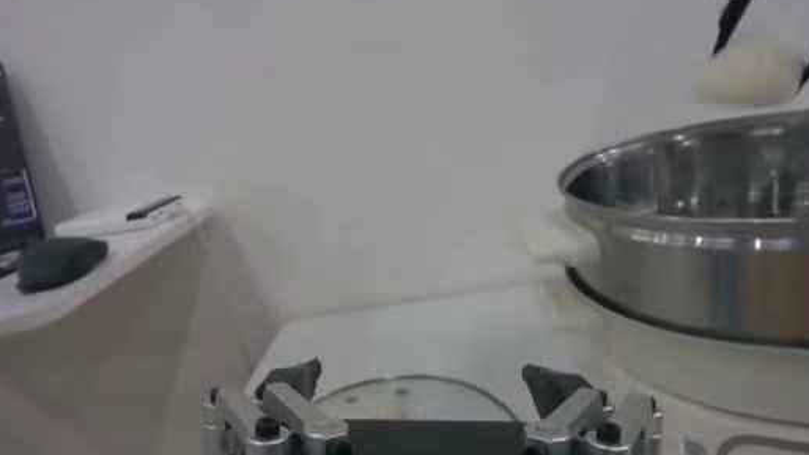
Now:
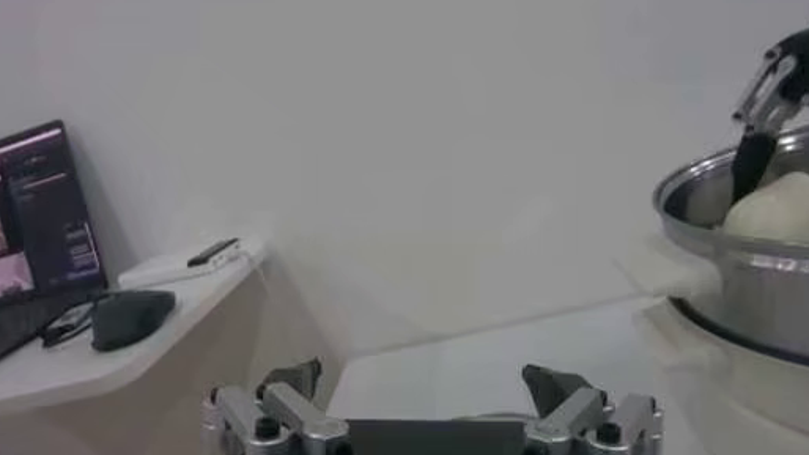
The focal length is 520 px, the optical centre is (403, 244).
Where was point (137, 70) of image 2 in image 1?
[84, 18]
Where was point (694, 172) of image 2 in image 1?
[601, 158]
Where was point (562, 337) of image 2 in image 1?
[487, 310]
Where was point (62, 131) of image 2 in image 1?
[1, 74]
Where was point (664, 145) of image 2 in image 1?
[595, 134]
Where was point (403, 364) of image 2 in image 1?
[336, 328]
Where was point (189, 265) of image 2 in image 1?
[128, 218]
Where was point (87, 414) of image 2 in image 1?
[19, 365]
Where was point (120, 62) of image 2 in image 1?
[66, 8]
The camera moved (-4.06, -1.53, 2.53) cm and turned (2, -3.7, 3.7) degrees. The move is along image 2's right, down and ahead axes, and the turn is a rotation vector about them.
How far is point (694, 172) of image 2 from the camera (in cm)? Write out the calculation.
Same point in image 1: (601, 158)
Lens distortion: small
With the camera's turn undone = (601, 158) rotated by (-2, 3.7, -3.7) degrees = (634, 161)
Disparity in x = 634 - 694 = -60 px
Pixels from centre = 634 - 403 = 231 px
Depth = (focal length × move right - pixels from centre × move ahead) / disparity = (520 × (-4.06) - 231 × 2.53) / (-60) = (-2111.2 - 584.43) / (-60) = -2695.63 / (-60) = 44.9 cm
